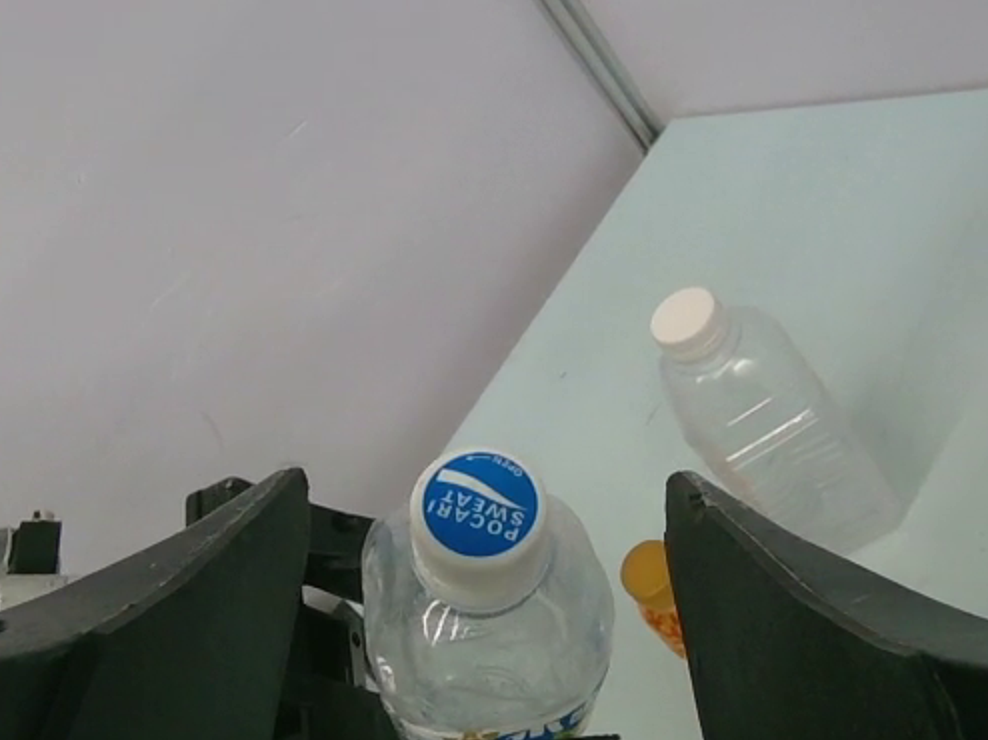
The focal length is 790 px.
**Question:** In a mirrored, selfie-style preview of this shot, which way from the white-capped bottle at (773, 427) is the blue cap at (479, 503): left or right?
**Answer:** right

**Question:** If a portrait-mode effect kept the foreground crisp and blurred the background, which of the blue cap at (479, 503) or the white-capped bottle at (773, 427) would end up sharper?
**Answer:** the blue cap

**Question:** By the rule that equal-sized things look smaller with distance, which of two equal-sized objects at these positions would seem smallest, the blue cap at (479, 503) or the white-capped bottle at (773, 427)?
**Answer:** the white-capped bottle

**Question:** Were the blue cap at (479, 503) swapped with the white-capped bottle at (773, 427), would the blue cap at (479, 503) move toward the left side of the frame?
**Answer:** no

